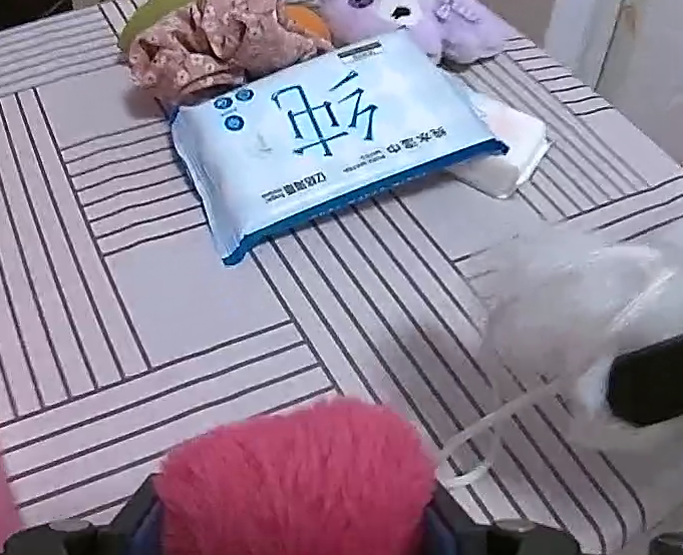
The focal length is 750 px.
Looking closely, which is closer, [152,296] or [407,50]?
[152,296]

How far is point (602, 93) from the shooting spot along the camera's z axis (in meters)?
1.07

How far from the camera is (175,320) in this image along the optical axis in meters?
0.27

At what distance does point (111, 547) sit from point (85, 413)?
143 mm

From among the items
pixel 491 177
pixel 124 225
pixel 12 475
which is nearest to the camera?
pixel 12 475

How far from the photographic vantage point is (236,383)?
0.26m

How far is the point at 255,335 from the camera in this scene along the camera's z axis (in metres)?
0.27

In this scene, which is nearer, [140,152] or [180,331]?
[180,331]

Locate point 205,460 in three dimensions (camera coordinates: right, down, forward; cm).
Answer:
(-2.6, 3.4, 13.7)

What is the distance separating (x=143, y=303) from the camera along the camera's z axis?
27.5 cm

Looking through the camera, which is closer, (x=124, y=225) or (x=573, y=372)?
(x=573, y=372)

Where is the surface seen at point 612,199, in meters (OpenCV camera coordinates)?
(0.129, -0.038, 0.341)

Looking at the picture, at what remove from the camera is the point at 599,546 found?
224mm

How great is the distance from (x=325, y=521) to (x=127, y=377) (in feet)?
0.48

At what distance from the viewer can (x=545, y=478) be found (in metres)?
0.24

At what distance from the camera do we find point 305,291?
0.29 metres

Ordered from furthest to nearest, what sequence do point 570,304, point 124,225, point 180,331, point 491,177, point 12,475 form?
point 491,177
point 124,225
point 180,331
point 12,475
point 570,304

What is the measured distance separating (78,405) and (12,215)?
10.4 cm

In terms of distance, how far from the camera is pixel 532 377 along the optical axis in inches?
7.36

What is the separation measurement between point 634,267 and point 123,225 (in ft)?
0.68

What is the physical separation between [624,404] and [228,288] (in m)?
0.16

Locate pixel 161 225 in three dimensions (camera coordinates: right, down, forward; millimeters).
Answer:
(-74, -22, 303)

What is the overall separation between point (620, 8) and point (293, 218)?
864 mm
